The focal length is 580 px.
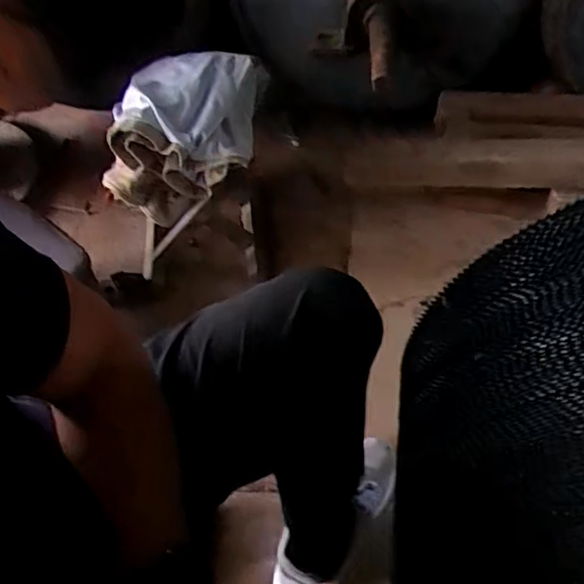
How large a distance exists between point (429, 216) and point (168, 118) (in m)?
0.599

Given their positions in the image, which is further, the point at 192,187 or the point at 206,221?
the point at 206,221

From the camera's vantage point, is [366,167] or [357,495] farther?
[366,167]

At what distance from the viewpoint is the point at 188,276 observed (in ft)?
3.820

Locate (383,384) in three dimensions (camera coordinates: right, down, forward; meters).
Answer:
(0.155, 0.156, 0.978)

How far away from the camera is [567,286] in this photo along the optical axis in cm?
39.0

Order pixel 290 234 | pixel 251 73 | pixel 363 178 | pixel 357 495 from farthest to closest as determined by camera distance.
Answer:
1. pixel 290 234
2. pixel 363 178
3. pixel 251 73
4. pixel 357 495

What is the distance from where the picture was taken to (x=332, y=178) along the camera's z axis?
1331 mm

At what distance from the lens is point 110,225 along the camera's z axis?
127.0 centimetres

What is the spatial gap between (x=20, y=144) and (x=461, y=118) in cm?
103.4

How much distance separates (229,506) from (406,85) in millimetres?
991

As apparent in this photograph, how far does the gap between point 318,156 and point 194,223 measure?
1.222 ft

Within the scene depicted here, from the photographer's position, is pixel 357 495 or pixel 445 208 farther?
pixel 445 208

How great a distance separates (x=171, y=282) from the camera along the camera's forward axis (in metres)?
1.170

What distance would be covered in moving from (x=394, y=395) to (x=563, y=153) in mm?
538

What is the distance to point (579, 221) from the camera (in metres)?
0.397

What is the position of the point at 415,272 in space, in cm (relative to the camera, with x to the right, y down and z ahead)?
(27.9, -4.4, 130.0)

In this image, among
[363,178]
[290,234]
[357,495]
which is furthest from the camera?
[290,234]

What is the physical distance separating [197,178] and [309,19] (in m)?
0.505

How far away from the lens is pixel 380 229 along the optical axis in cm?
130.0

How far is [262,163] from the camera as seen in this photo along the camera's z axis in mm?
1500

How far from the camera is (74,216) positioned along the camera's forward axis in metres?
1.305

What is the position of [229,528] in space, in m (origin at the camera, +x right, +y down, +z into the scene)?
(-0.100, 0.375, 0.917)
